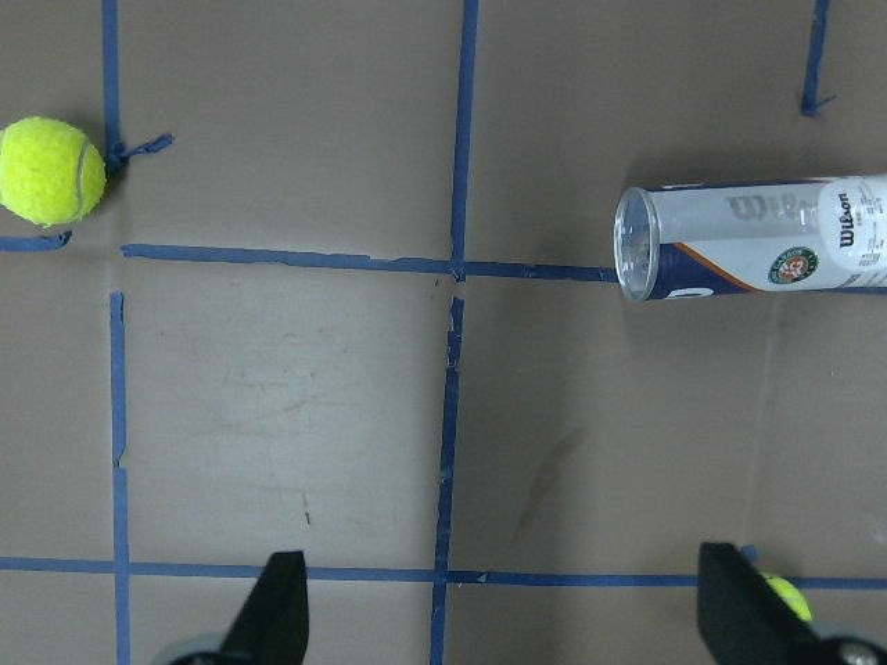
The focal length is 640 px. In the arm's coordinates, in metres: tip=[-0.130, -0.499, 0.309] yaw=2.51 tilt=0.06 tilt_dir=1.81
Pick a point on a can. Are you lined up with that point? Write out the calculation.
Can: at (688, 241)
Going straight down, the gripper lands at: (445, 352)
Error right in the picture: about 0.147 m
Error up in the picture: about 0.079 m
Picture right, in the arm's axes = (cos(yaw), sin(yaw)) = (cos(2.51), sin(2.51)) = (-0.807, 0.590)
Picture up, in the arm's axes = (-sin(yaw), cos(yaw)) = (-0.590, -0.807)
Move = error right * picture right + error up * picture up = 0.147 * (-0.807, 0.590) + 0.079 * (-0.590, -0.807) = (-0.165, 0.023) m
New position = tip + move = (-0.130, -0.499) + (-0.165, 0.023) = (-0.295, -0.476) m
Length of the move = sqrt((-0.165)^2 + 0.023^2) = 0.167 m
Lined up (within 0.02 m)? 0.167 >= 0.02, so no
